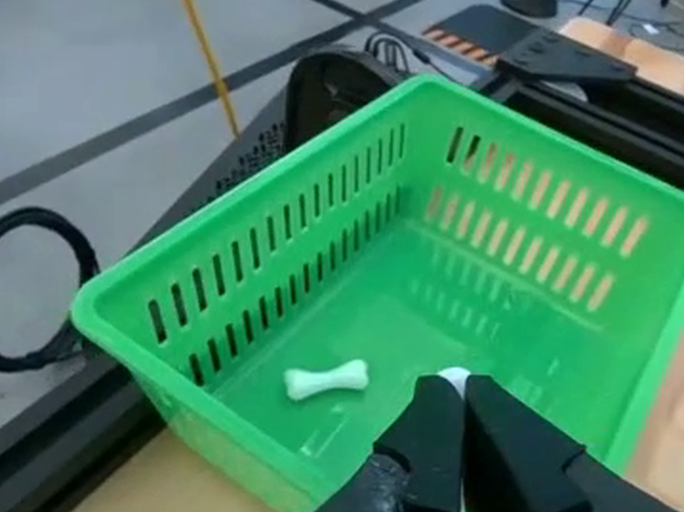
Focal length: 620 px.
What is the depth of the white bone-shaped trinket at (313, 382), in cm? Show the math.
Real size ~ 2.5 cm
Edge pixels: (284, 386), (367, 375)
Size in pixels = sqrt((367 - 284)**2 + (386 - 375)**2) = 84 px
Distance from the camera = focal length * real size / size in pixels = 620 * 2.5 / 84 = 18.5 cm
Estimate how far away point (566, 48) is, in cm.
33.5
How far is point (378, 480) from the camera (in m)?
0.07
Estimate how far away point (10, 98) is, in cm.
164.4
